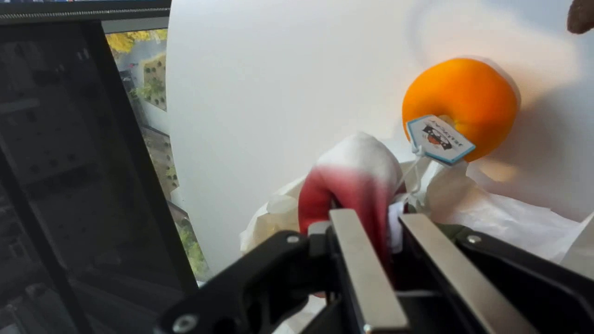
Operator: Does the point at (x=125, y=269) or the point at (x=29, y=47) sit farther from the camera?
Robot: point at (x=125, y=269)
Operator: camera-to-point at (x=181, y=234) minus camera-to-point at (x=191, y=142) (cm)? Digits only.
Robot: 64.9
Operator: Tell me which of the point at (x=116, y=131) and the point at (x=210, y=315) sits nearer to the lens.
Robot: point at (x=210, y=315)
Operator: Can you tell how far the point at (x=304, y=73) is from the camera (cm)? Digits only.
Robot: 36.4
Operator: What is the distance between the point at (x=191, y=142) and the point at (x=304, y=73), measured point to point (cm)? Digits only.
Robot: 28.4
